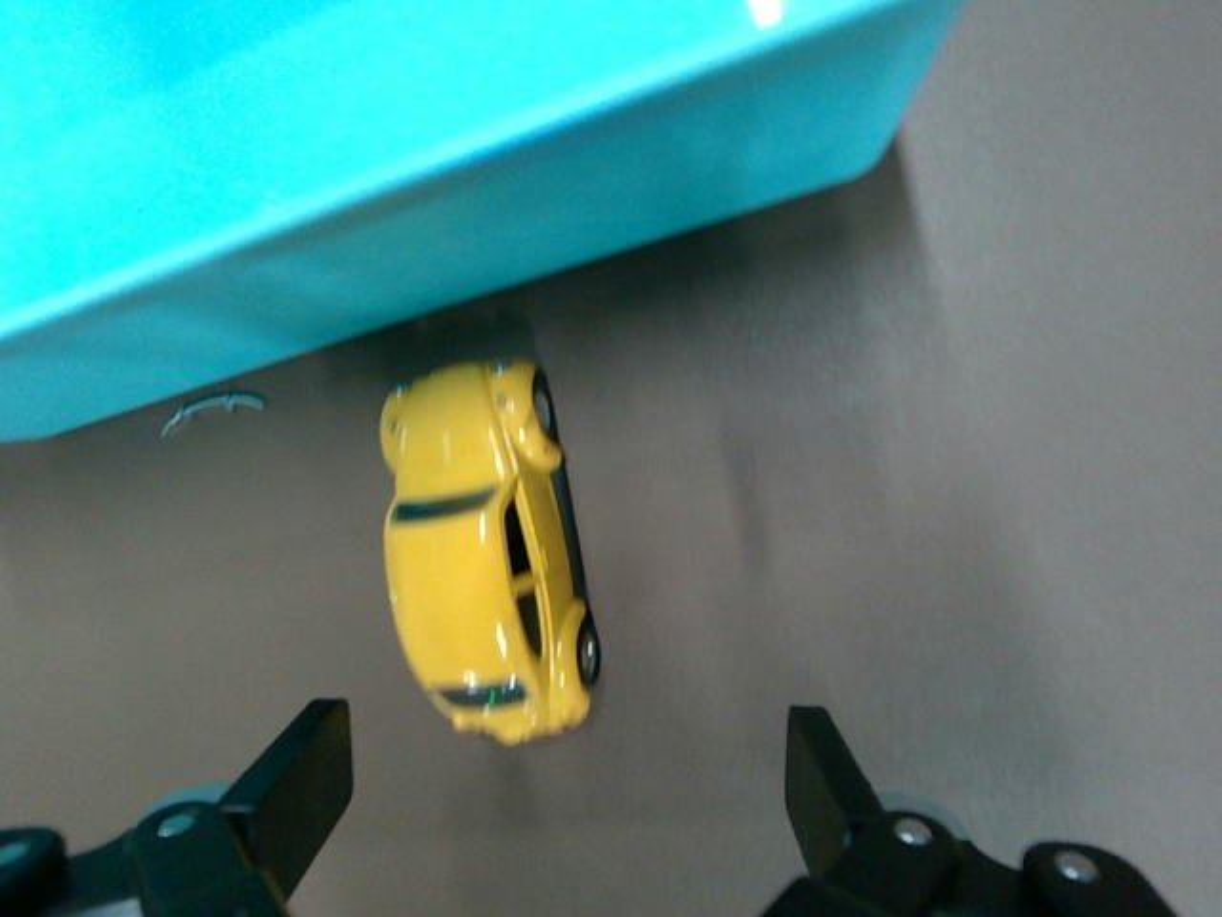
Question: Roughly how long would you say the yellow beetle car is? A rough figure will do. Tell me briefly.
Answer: It's 106 mm long.

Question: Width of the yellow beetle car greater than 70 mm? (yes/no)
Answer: no

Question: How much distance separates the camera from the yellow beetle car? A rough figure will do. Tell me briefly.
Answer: 190 mm, roughly.

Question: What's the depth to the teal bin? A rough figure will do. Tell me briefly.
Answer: Estimated at 117 mm.

